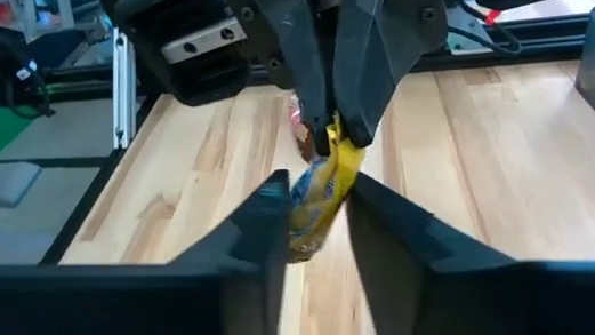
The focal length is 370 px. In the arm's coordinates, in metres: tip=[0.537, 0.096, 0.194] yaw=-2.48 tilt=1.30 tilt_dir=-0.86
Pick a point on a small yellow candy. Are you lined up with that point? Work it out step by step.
Small yellow candy: at (321, 185)
Going straight down, the gripper lands at: (327, 192)
Gap right in the image ~ -0.001 m
Gap up in the image ~ -0.011 m
Image right, in the arm's axes = (cos(yaw), sin(yaw)) = (cos(-2.48), sin(-2.48)) = (-0.789, -0.614)
Image up, in the arm's axes = (-sin(yaw), cos(yaw)) = (0.614, -0.789)
Move = gap right * image right + gap up * image up = -0.001 * (-0.789, -0.614) + (-0.011) * (0.614, -0.789) = (-0.006, 0.009) m
Target = tip + move = (0.537, 0.096) + (-0.006, 0.009) = (0.531, 0.105) m
Length of the move = sqrt((-0.006)**2 + 0.009**2) = 0.011 m
Lined up (within 0.02 m)? 0.011 < 0.02, so yes
